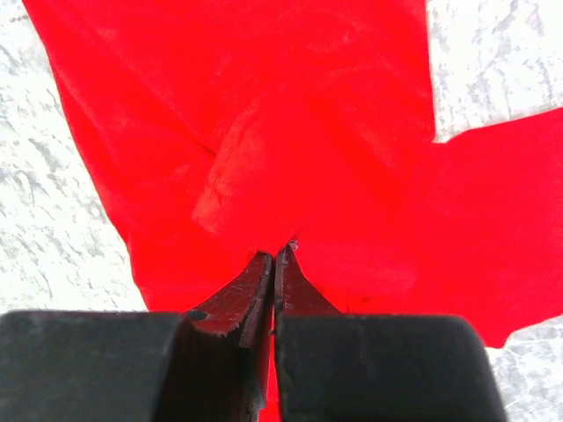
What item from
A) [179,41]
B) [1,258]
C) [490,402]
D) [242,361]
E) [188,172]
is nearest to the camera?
[490,402]

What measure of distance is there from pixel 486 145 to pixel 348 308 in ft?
0.51

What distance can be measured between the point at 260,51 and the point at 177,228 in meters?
0.14

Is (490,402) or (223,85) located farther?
(223,85)

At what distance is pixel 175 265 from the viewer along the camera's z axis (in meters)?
0.26

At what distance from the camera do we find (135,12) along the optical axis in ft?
0.69

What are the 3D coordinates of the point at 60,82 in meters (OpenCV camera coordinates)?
(-0.152, -0.085, 0.227)

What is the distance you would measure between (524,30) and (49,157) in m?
0.34

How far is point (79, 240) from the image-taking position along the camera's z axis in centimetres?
27.3

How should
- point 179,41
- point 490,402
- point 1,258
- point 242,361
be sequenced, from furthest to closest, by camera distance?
point 1,258
point 179,41
point 242,361
point 490,402

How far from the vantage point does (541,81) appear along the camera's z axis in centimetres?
22.7

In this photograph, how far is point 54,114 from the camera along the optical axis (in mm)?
243

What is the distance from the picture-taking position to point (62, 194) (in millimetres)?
261

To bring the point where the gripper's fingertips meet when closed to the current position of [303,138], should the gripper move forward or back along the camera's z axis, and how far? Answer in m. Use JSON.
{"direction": "forward", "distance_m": 0.072}

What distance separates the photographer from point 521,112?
23.4 cm

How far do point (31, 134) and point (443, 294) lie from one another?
33.6 cm

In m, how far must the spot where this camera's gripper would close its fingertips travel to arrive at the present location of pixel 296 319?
0.12

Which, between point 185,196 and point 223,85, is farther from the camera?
point 185,196

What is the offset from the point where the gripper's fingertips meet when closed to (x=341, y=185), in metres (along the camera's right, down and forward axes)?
(0.041, -0.035, 0.083)

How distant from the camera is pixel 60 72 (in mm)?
219

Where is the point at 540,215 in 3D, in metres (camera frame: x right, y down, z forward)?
(0.188, 0.005, 0.255)

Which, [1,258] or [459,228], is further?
[1,258]

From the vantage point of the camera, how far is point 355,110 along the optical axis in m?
0.23

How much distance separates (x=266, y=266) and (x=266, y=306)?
0.02m

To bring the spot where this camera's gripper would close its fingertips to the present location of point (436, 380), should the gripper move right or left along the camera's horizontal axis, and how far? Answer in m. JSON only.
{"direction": "right", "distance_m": 0.018}

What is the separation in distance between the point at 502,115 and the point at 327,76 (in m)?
0.12

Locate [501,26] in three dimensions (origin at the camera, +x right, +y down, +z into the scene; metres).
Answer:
(0.136, -0.116, 0.218)
